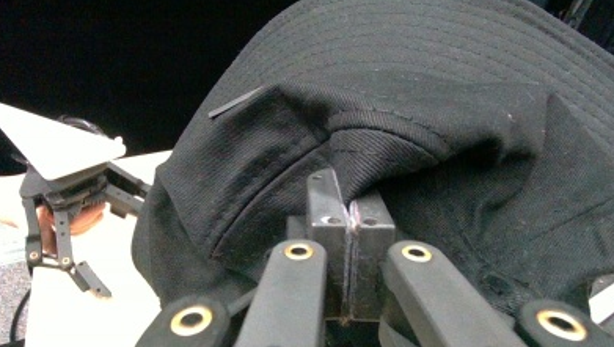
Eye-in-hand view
[request] Does the camera see pixel [393, 157] at a greater distance than pixel [32, 60]? Return a boolean.
[reply] False
[request] Does the camera see pixel [431, 269] at a greater distance than pixel [49, 336]? Return a boolean.
[reply] False
[request] Does the camera see pixel [219, 203] at a greater distance than pixel [285, 284]? Return a boolean.
[reply] True
[request] Tell me if pixel [179, 109] is beyond 300 cm from the camera. Return a boolean.
[reply] False
[request] Can you estimate how far pixel [49, 336] is from pixel [32, 60]? Answer in a sentence.
[reply] A straight line from pixel [32, 60] to pixel [49, 336] would be 87.9 cm long.
